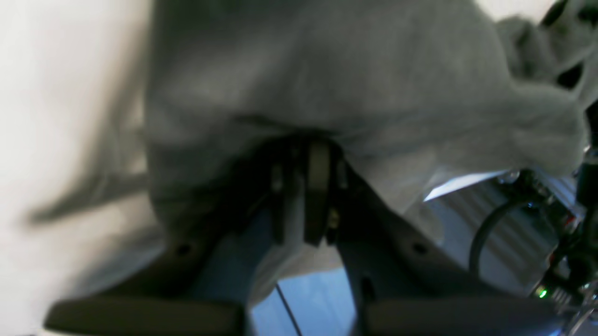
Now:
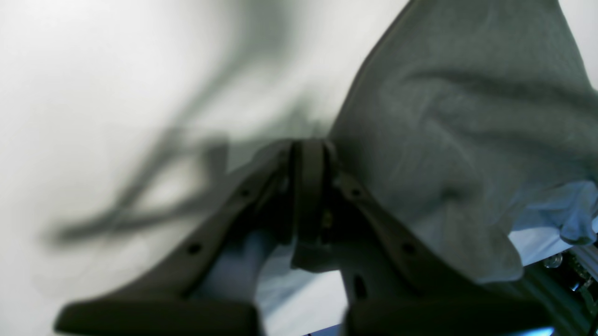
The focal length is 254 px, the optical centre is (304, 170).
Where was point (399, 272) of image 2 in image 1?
on the gripper
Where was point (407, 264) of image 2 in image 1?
on the gripper
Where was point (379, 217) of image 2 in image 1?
on the gripper
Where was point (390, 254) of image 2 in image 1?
on the gripper
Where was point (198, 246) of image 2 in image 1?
on the gripper
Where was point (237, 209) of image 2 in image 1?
on the gripper
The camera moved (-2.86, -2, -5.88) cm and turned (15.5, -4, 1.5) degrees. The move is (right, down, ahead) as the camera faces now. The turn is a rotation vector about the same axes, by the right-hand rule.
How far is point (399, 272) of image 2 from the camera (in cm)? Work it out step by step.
In image 1: it moves with the camera, so can't triangulate
Depth ≈ 5.9 cm
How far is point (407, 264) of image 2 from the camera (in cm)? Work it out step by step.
In image 1: it moves with the camera, so can't triangulate
Depth ≈ 6.0 cm
